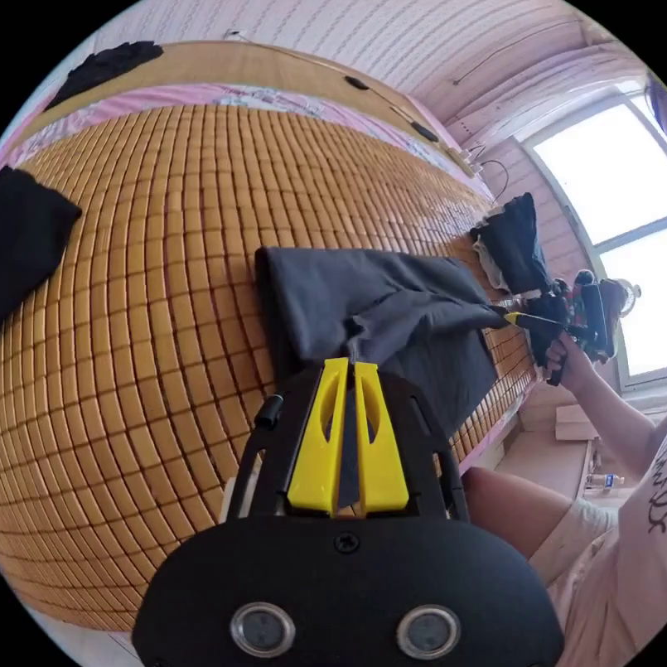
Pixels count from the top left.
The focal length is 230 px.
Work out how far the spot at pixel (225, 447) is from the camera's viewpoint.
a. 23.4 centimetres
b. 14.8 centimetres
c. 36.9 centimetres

a

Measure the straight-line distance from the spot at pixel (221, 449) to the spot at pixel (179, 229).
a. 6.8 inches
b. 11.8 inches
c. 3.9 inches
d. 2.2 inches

b

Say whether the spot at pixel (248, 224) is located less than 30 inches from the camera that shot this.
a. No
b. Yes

b

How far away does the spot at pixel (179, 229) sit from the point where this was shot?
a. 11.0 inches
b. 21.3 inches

a

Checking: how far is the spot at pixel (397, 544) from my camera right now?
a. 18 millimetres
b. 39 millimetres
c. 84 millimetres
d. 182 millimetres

b

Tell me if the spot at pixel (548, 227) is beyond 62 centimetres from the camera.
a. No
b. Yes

b

